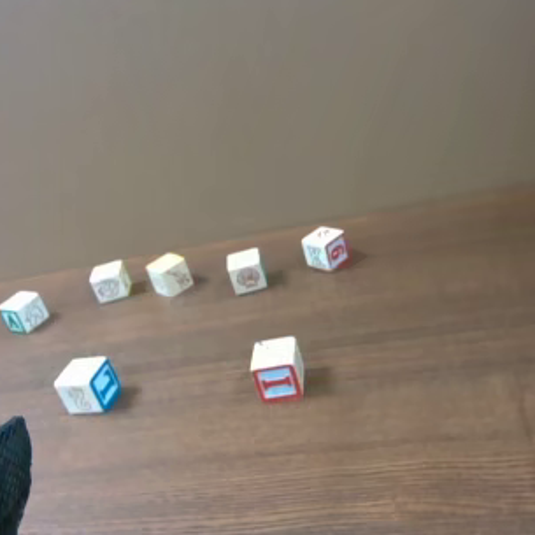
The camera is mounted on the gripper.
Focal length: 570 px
The red-faced cube @ (323, 244) — how wide is it in reality? I need it in centimetres. A rough figure will do.
Somewhere near 4 centimeters.

The blue-faced cube @ (90, 386) and the red-faced cube @ (323, 244): which is further from the camera?
The red-faced cube is further.

